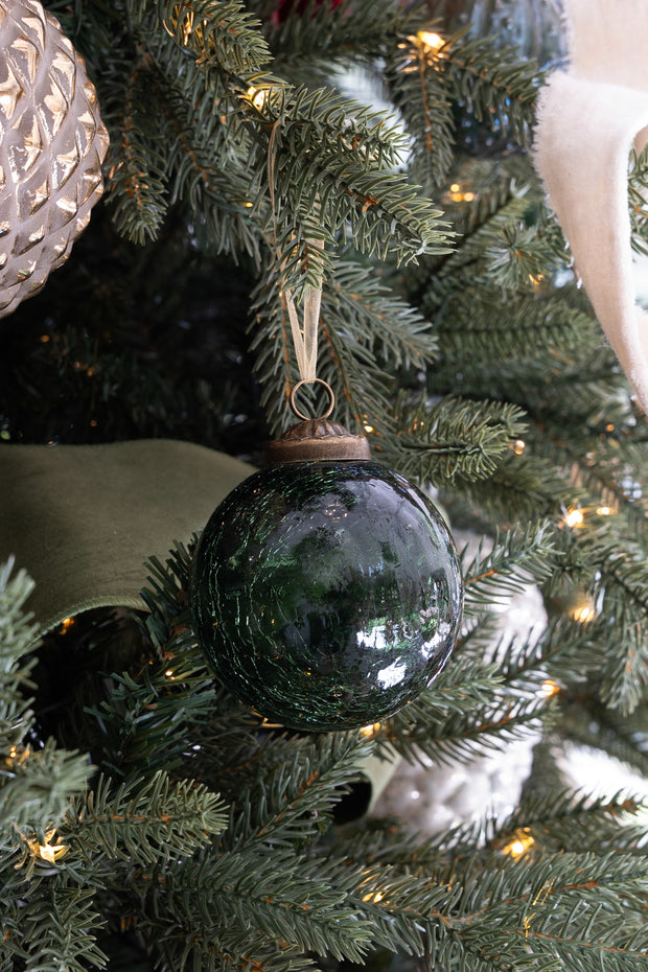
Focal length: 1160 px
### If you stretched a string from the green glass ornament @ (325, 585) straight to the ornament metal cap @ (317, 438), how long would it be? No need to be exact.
Approx. 5 cm

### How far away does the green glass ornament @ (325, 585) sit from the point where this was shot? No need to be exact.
Approx. 33 cm

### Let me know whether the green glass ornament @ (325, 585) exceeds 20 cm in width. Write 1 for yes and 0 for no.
0

